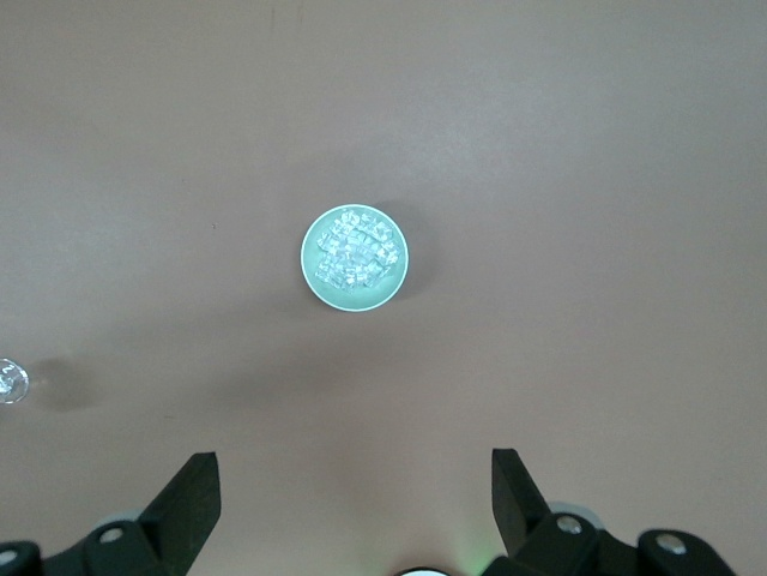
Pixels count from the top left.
So how far away from us is the ice in this picture? -> 59.9 centimeters
How far are the gripper fingertips from the green bowl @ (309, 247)? -> 44.8 centimeters
How big is the sideways gap from the hand to the ice, and which way? -> 2.8 centimeters to the left
